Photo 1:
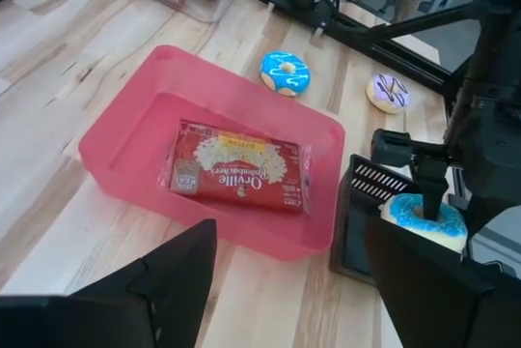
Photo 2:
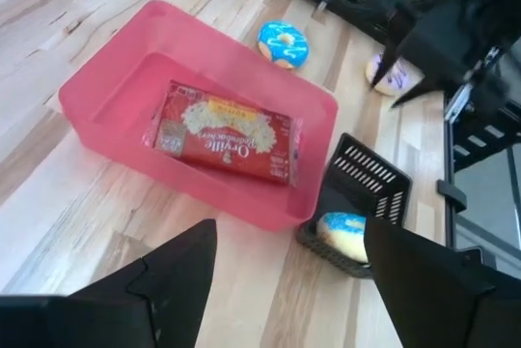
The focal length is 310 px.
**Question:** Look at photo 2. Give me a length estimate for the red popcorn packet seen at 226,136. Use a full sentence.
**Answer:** Based on the photo, the length of the red popcorn packet seen at 226,136 is estimated at 0.169 m.

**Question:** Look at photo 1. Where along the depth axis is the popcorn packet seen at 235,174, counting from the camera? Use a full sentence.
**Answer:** The depth of the popcorn packet seen at 235,174 is 0.372 m.

